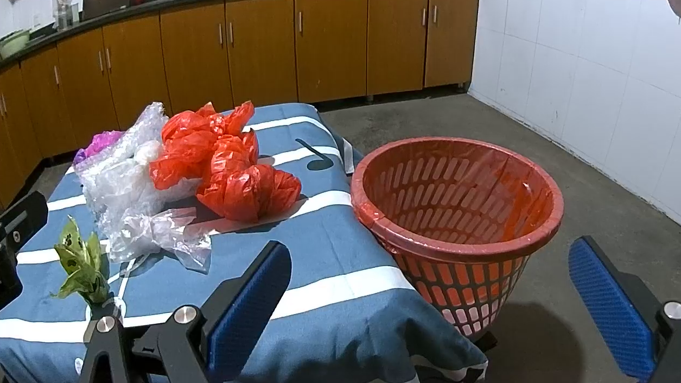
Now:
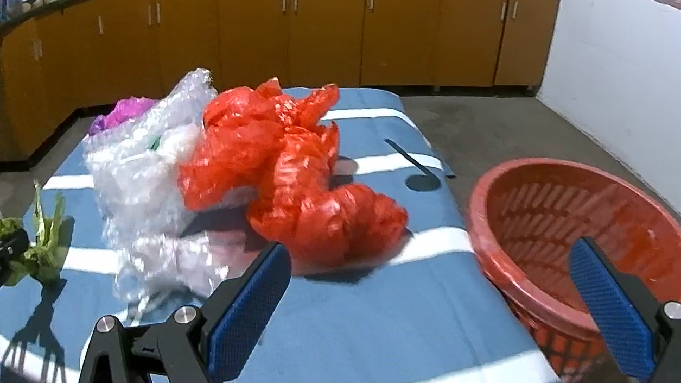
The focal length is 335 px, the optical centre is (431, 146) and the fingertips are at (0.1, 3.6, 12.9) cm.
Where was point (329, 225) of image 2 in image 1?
[243, 190]
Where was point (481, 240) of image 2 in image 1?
[355, 196]
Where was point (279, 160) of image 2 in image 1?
[213, 156]
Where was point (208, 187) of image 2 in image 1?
[168, 173]
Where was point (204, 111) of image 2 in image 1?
[162, 131]
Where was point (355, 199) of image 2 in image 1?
[259, 171]
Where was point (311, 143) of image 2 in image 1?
[234, 143]
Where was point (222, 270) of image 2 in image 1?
[180, 229]
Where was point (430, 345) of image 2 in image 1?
[311, 263]
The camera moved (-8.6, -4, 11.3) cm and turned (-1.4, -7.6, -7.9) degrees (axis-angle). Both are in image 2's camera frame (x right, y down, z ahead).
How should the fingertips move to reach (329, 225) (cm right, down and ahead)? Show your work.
Match in image 1: (243, 190)
Lens distortion: large, but it mostly cancels out here
Without the rotation = (243, 190) rotated by (1.4, 7.6, 7.9) degrees = (295, 158)
Shift in y = 158 - 225 = -67 px
Pixels from centre = 158 - 146 = 12 px
Depth = (focal length * move down - pixels from centre * move ahead) / shift = (335 * (-4) - 12 * 11.3) / (-67) = (-1340 - 135.6) / (-67) = -1475.6 / (-67) = 22.0 cm
Right of the camera: about -7.1 cm
Down from the camera: about 5.5 cm
From the fingertips = (right, down, depth) - fingertips = (-7.1, 5.5, 22.0) - (0.1, 3.6, 12.9) = (-7.2, 1.9, 9.1) cm
Between the fingers? no
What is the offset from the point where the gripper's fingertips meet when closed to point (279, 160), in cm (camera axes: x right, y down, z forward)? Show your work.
Match in image 1: (213, 156)
Lens distortion: too large to triangulate
Estimated depth: about 25.5 cm
Right of the camera: about -12.5 cm
Down from the camera: about 1.2 cm
From the fingertips = (right, down, depth) - fingertips = (-12.5, 1.2, 25.5) - (0.1, 3.6, 12.9) = (-12.6, -2.4, 12.6) cm
Between the fingers? no
